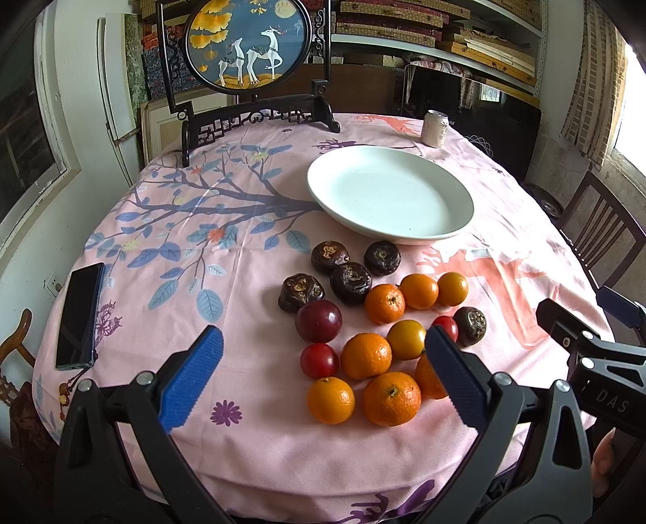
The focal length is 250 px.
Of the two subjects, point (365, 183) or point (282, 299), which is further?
point (365, 183)

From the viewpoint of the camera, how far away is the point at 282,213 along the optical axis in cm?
33.4

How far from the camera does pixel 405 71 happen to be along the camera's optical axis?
920mm

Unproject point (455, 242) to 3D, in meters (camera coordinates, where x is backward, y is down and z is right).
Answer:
(-0.303, -0.019, 0.180)

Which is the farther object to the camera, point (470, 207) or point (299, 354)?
point (470, 207)

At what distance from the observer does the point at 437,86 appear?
3.102 feet

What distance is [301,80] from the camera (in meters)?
1.020

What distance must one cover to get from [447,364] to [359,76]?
132.1 cm

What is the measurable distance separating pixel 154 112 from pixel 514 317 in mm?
1697

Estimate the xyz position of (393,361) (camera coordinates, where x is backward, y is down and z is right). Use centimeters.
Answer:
(-19.6, 9.2, 6.1)

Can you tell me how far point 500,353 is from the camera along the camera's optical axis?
194 millimetres

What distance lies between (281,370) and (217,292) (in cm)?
10.9

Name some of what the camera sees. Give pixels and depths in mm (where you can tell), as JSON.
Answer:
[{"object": "drink can", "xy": [435, 128], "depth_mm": 505}, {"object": "black stand", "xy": [248, 48], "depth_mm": 394}, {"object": "empty white plate", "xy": [390, 196], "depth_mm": 362}, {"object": "dark phone", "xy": [79, 309]}]

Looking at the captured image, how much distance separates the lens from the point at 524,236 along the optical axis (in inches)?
12.35

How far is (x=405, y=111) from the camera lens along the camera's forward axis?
3.512 ft

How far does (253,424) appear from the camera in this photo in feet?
0.511

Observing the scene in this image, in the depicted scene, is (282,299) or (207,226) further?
(207,226)

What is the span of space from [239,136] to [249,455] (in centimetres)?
63.2
